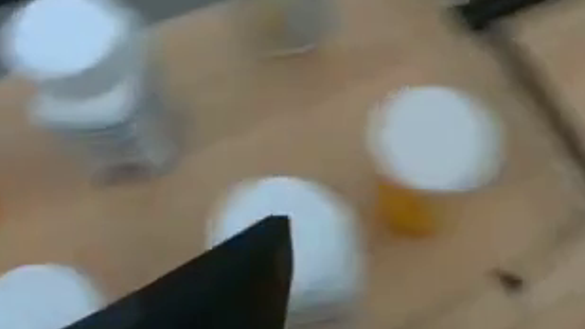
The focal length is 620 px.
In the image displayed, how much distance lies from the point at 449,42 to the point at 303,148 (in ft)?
0.326

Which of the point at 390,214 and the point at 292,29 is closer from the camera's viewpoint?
the point at 390,214

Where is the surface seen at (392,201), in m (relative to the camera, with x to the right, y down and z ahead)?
(0.043, 0.016, 0.262)

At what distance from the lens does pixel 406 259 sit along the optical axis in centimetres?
27.6

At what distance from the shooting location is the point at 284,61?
324 mm

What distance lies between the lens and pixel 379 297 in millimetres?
270

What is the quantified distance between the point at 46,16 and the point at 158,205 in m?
0.097

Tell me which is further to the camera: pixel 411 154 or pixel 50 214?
pixel 50 214

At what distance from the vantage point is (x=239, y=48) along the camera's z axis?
1.079 feet

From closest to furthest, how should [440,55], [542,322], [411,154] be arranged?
[411,154]
[440,55]
[542,322]

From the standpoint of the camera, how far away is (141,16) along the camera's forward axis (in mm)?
1550

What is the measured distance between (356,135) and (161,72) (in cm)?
10.4

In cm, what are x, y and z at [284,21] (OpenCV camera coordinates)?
(-0.3, -7.0, 30.4)

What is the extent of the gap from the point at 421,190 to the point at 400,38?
13.0 centimetres

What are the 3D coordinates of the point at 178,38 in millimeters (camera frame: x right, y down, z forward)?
(-57, -66, 334)

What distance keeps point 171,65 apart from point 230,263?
0.255 meters

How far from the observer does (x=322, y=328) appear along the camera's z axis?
26.8cm

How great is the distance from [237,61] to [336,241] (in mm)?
148

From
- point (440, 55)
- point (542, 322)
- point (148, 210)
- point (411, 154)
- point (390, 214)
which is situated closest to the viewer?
point (411, 154)

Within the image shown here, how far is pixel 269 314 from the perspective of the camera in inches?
3.80

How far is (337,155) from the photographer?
300 mm

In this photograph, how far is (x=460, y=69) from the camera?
315mm

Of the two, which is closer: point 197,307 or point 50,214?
point 197,307
